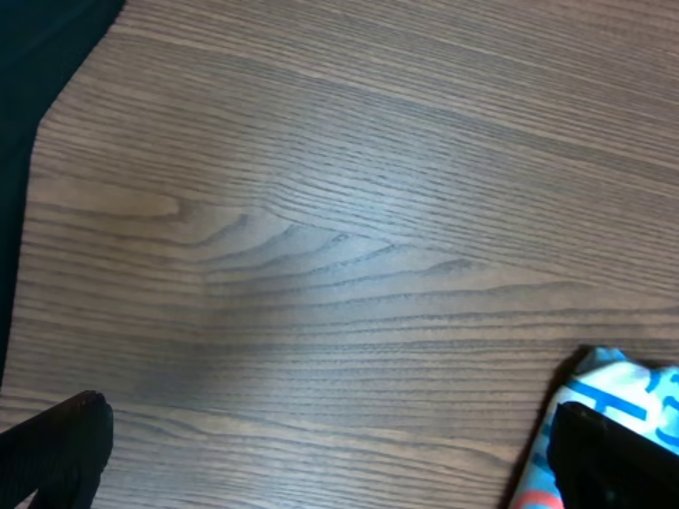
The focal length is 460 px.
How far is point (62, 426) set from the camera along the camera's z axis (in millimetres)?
78

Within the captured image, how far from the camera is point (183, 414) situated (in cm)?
27.2

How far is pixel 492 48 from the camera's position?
11.80 inches

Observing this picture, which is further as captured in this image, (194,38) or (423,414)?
(423,414)

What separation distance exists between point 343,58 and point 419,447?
0.254 meters

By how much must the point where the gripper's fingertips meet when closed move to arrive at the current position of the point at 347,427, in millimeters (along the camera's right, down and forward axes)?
(7, 77, 198)

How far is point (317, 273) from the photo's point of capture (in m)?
0.284

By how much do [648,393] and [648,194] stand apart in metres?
0.140

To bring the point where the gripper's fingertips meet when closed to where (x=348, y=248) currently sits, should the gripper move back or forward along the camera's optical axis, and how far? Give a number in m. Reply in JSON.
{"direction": "forward", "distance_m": 0.192}

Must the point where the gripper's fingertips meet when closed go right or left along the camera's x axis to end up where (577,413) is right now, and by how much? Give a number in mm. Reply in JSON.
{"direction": "right", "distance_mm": 47}

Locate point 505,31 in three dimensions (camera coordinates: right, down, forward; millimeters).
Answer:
(109, -146, 301)

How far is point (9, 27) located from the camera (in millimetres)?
239

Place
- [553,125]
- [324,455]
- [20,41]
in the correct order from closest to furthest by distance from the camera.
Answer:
[20,41], [324,455], [553,125]

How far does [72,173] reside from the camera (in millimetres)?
254

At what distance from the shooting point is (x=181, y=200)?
26.6 cm

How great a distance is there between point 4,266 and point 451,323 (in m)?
0.266

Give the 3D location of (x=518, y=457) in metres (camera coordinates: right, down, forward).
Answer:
(0.124, 0.141, 0.318)

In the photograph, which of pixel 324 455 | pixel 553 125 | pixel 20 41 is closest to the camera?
pixel 20 41

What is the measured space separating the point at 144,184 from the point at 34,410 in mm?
143

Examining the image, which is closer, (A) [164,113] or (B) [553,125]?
(A) [164,113]

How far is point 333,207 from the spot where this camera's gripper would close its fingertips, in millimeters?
199

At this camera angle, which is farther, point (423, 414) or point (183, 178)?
point (423, 414)

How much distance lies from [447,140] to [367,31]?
8.4 cm

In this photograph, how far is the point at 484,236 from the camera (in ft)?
1.000

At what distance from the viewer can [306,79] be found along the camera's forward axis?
0.909ft

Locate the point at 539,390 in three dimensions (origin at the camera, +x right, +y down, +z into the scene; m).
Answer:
(0.139, 0.095, 0.319)

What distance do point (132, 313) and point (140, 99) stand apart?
12.3 centimetres
